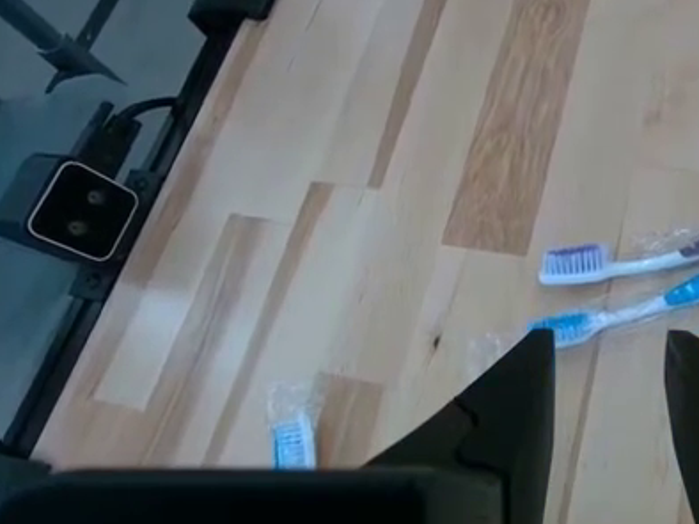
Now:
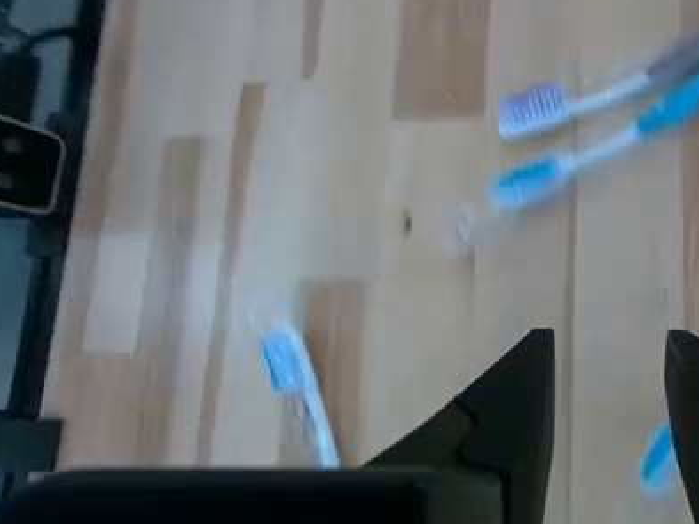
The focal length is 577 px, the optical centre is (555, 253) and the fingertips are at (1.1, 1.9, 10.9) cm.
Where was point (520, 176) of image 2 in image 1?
[551, 322]
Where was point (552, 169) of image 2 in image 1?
[582, 321]
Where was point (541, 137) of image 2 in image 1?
[578, 289]
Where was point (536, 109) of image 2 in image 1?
[577, 262]
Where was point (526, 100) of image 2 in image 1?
[568, 252]
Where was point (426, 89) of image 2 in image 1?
[479, 222]
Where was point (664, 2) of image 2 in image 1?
out of view
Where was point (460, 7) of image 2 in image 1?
[524, 157]
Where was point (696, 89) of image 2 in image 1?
out of view
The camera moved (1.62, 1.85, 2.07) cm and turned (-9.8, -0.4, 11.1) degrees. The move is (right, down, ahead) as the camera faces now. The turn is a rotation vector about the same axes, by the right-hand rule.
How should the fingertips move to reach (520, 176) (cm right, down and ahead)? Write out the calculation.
Match in image 1: (551, 322)
Lens distortion: small
Without the rotation = (551, 322) rotated by (9.8, 0.4, -11.1) degrees = (559, 223)
Disparity in y = 223 - 176 = 47 px
Pixels from centre = 223 - 253 = -30 px
Depth = (focal length * move down - pixels from centre * move ahead) / disparity = (577 * 1.85 - (-30) * 2.07) / 47 = (1067.45 - (-62.1)) / 47 = 1129.55 / 47 = 24.0 cm
Right of the camera = (x - centre x) * depth / focal length = (520 - 555) * 24.0 / 577 = -1.5 cm
Down from the camera = (y - centre y) * depth / focal length = (176 - 253) * 24.0 / 577 = -3.2 cm
Offset = (right, down, depth) - fingertips = (-1.5, -3.2, 24.0) - (1.1, 1.9, 10.9) = (-2.6, -5.1, 13.1) cm
Is that point where the fingertips would close? no
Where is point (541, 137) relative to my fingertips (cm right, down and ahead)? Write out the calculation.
Match in image 1: (578, 289)
Lens distortion: small
Without the rotation = (578, 289) rotated by (9.8, 0.4, -11.1) degrees = (579, 185)
Disparity in y = 185 - 137 = 48 px
Pixels from centre = 185 - 253 = -68 px
Depth = (focal length * move down - pixels from centre * move ahead) / disparity = (577 * 1.85 - (-68) * 2.07) / 48 = (1067.45 - (-140.76)) / 48 = 1208.21 / 48 = 25.2 cm
Right of the camera = (x - centre x) * depth / focal length = (541 - 555) * 25.2 / 577 = -0.6 cm
Down from the camera = (y - centre y) * depth / focal length = (137 - 253) * 25.2 / 577 = -5.1 cm
Offset = (right, down, depth) - fingertips = (-0.6, -5.1, 25.2) - (1.1, 1.9, 10.9) = (-1.7, -7.0, 14.3) cm
Is that point where the fingertips would close? no
